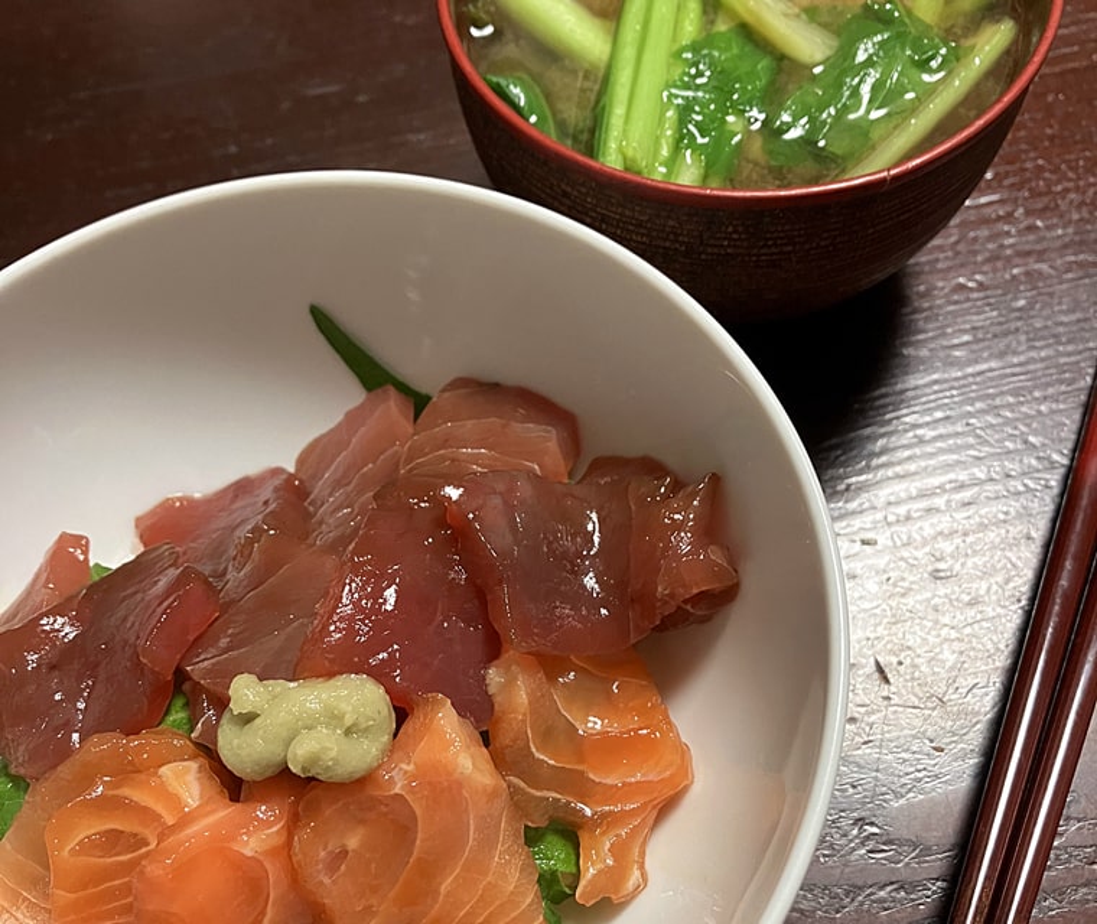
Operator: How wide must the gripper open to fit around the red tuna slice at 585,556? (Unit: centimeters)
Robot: 3.0 cm
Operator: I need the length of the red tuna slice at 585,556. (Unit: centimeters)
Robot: 4.8 cm
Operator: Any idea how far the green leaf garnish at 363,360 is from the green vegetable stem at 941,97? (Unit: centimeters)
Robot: 12.7 cm
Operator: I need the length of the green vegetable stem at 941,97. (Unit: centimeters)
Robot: 4.4 cm
